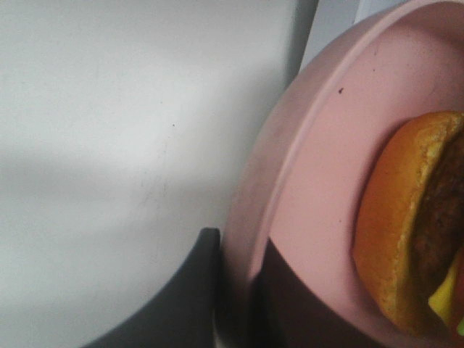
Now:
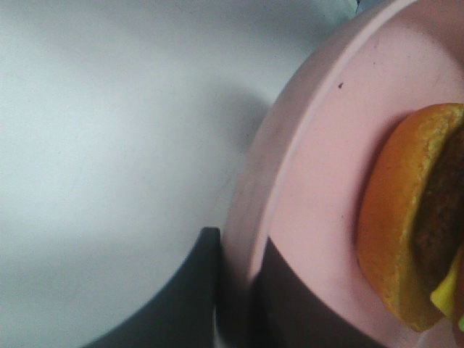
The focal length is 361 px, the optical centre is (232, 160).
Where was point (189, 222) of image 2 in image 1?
[79, 283]
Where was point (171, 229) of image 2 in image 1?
[45, 300]
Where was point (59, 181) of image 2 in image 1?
out of view
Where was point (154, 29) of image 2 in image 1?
out of view
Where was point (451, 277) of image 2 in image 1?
moved
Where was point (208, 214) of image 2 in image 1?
[114, 265]
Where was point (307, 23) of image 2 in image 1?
out of view
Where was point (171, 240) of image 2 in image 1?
[49, 314]
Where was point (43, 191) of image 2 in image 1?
out of view
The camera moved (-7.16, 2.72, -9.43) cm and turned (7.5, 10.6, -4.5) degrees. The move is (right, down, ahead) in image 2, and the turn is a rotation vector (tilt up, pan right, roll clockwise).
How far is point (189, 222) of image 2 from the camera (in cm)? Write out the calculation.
In image 1: (79, 283)
Lens distortion: small
With the camera's turn undone = (79, 283) rotated by (-7.5, -10.6, 4.5) degrees = (-33, 338)
Shift in x = -33 - 189 = -222 px
Pixels from centre = -33 - 232 = -265 px
Depth = (focal length * move right - pixels from centre * move ahead) / shift = (361 * (-7.16) - (-265) * (-9.43)) / (-222) = (-2584.76 - 2498.95) / (-222) = -5083.71 / (-222) = 22.9 cm
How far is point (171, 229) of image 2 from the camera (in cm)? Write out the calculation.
In image 1: (45, 300)
Lens distortion: small
With the camera's turn undone = (45, 300) rotated by (-7.5, -10.6, 4.5) degrees = (-82, 360)
Shift in x = -82 - 171 = -253 px
Pixels from centre = -82 - 232 = -314 px
Depth = (focal length * move right - pixels from centre * move ahead) / shift = (361 * (-7.16) - (-314) * (-9.43)) / (-253) = (-2584.76 - 2961.02) / (-253) = -5545.78 / (-253) = 21.9 cm
